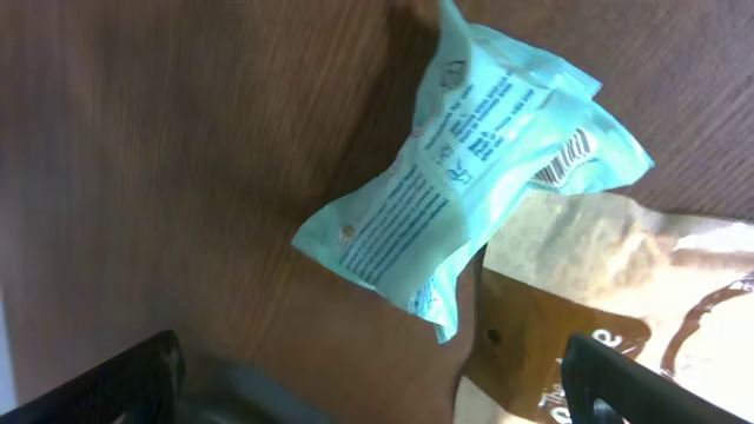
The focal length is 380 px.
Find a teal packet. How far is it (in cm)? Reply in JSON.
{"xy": [507, 111], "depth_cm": 10.4}
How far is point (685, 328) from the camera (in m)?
0.14
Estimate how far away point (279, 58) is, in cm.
16.7
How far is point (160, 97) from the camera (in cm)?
19.7
